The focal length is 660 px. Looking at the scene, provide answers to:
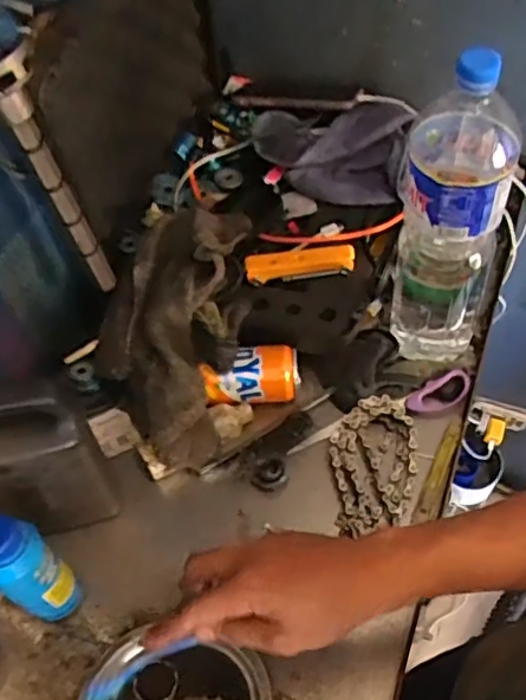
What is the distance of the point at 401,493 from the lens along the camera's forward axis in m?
0.614

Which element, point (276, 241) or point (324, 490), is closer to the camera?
point (324, 490)

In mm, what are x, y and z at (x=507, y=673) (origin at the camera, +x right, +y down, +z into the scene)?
(196, 259, 479)

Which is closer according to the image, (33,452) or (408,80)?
(33,452)

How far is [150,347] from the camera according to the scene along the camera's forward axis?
642mm

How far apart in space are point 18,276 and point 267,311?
0.759 ft

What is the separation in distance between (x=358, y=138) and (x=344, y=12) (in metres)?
0.157

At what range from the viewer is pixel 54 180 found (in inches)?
22.79

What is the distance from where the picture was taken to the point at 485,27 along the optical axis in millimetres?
788

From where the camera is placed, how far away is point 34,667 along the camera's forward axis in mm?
565

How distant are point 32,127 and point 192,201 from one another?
272mm

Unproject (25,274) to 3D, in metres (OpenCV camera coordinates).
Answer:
(-0.214, -0.062, 0.659)

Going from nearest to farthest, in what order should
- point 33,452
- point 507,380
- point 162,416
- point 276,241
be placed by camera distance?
point 33,452 → point 162,416 → point 276,241 → point 507,380

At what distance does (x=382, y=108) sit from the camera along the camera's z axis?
815 millimetres

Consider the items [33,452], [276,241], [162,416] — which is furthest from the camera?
[276,241]

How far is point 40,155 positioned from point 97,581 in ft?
1.230

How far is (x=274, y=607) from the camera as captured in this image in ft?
1.331

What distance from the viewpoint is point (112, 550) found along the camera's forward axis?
64.5 cm

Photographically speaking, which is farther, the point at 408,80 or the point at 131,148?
the point at 408,80

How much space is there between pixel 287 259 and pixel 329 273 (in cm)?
4.4

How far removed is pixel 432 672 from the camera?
78.6cm

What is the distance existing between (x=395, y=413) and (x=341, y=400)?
0.058 metres

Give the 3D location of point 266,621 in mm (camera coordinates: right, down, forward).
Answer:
(2, 177, 411)
